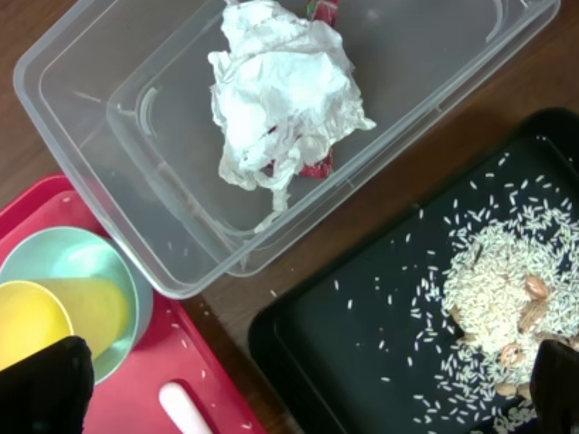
Query: Hey, is the white tissue at x=285, y=89 within 400 mm of your fingertips right now? True or false?
Result: True
Query: sideways offset the black tray at x=354, y=410 vs gripper
Tell me briefly.
Result: Roughly 31 mm to the right.
